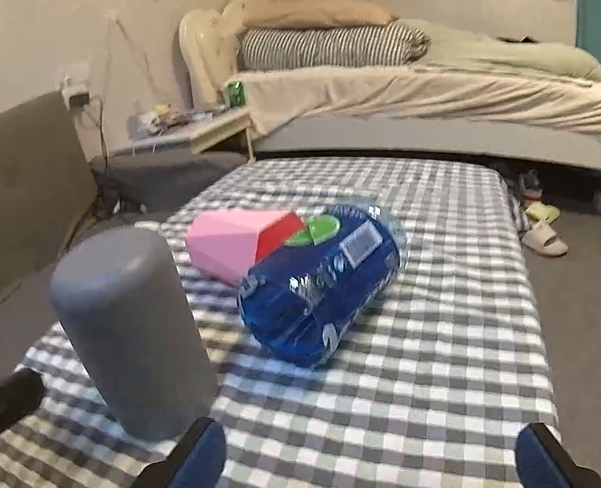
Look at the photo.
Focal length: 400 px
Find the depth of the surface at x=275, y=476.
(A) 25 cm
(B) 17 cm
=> (B)
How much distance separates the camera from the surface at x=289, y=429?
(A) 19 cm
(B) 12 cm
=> (A)
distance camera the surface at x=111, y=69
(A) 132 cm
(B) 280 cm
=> (A)
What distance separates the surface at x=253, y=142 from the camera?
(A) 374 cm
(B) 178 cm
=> (B)
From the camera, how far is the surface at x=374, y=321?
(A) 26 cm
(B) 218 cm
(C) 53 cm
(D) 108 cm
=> (A)
